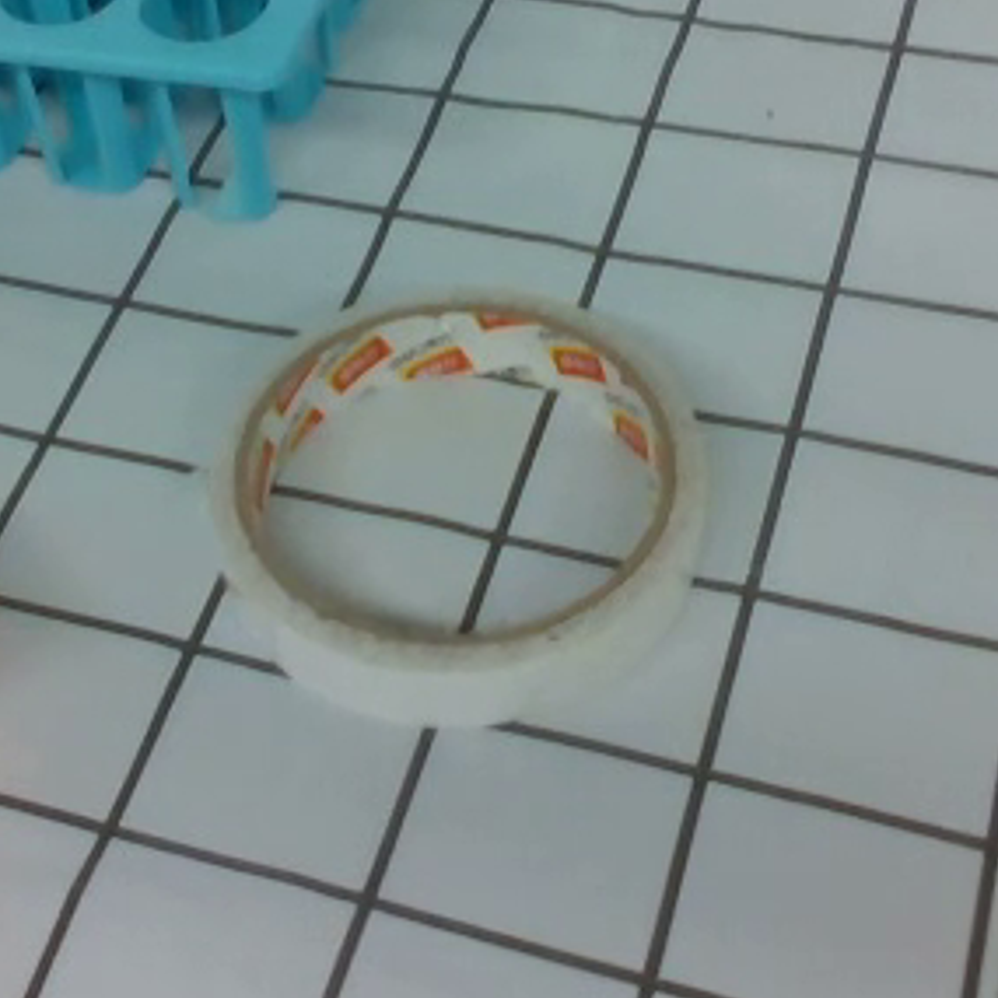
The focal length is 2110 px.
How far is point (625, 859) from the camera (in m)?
0.36
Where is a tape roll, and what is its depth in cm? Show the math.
Position in the image: (400, 670)
Edges: (211, 509), (705, 509)
Size in pixels = 705 − 211 = 494 px
True size ≈ 9.2 cm
Distance = focal length × true size ÷ size in pixels = 2110 × 9.2 ÷ 494 = 39.3 cm
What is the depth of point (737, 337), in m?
0.44
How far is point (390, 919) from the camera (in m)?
0.36
